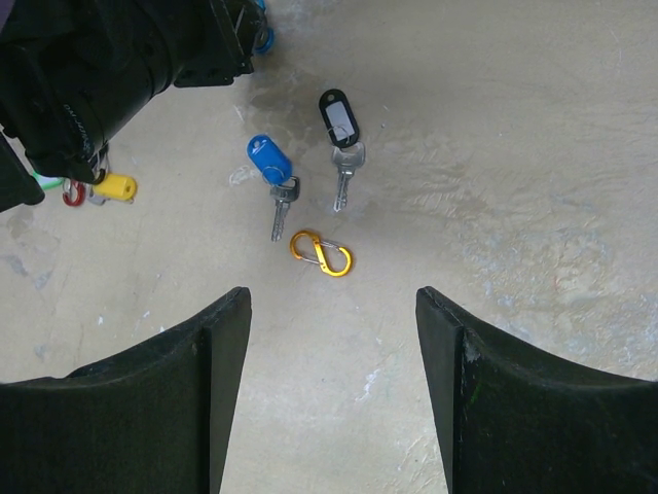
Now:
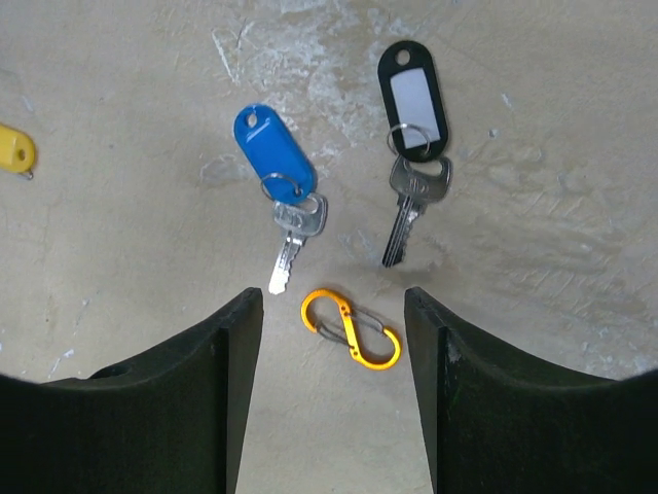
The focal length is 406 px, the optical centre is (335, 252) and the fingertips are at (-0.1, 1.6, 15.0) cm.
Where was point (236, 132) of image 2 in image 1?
[248, 152]
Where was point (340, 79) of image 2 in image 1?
[301, 115]
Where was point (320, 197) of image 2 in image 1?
[295, 178]
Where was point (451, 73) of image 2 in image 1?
[356, 101]
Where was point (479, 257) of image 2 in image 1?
[388, 194]
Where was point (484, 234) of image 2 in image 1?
[388, 180]
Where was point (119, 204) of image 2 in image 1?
[182, 207]
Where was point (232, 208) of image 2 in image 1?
[247, 195]
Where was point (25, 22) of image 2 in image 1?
[137, 119]
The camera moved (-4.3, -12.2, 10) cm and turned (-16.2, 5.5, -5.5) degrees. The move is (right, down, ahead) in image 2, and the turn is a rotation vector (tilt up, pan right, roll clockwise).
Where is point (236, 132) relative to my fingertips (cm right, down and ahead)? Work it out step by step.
In image 1: (248, 152)
Lens distortion: small
With the camera's turn undone = (248, 152) rotated by (16.2, -5.5, 5.5) degrees = (210, 1)
Disparity in y = 1 − 132 = -131 px
Pixels from centre = 1 − 252 = -251 px
Depth = (focal length × move down − pixels from centre × move ahead) ÷ disparity = (406 × (-12.2) − (-251) × 10) ÷ (-131) = (-4953.2 − (-2510)) ÷ (-131) = -2443.2 ÷ (-131) = 18.7 cm
Right of the camera = (x − centre x) × depth ÷ focal length = (236 − 335) × 18.7 ÷ 406 = -4.6 cm
Down from the camera = (y − centre y) × depth ÷ focal length = (132 − 252) × 18.7 ÷ 406 = -5.5 cm
From the fingertips = (right, down, depth) − fingertips = (-4.6, -5.5, 18.7) − (-0.1, 1.6, 15.0) = (-4.5, -7.1, 3.7) cm
Between the fingers? no
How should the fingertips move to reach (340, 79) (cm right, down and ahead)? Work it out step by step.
In image 1: (301, 115)
Lens distortion: small
With the camera's turn undone = (301, 115) rotated by (16.2, -5.5, 5.5) degrees = (274, -39)
Disparity in y = -39 − 79 = -118 px
Pixels from centre = -39 − 252 = -291 px
Depth = (focal length × move down − pixels from centre × move ahead) ÷ disparity = (406 × (-12.2) − (-291) × 10) ÷ (-118) = (-4953.2 − (-2910)) ÷ (-118) = -2043.2 ÷ (-118) = 17.3 cm
Right of the camera = (x − centre x) × depth ÷ focal length = (340 − 335) × 17.3 ÷ 406 = 0.2 cm
Down from the camera = (y − centre y) × depth ÷ focal length = (79 − 252) × 17.3 ÷ 406 = -7.4 cm
From the fingertips = (right, down, depth) − fingertips = (0.2, -7.4, 17.3) − (-0.1, 1.6, 15.0) = (0.3, -9.0, 2.3) cm
Between the fingers? no
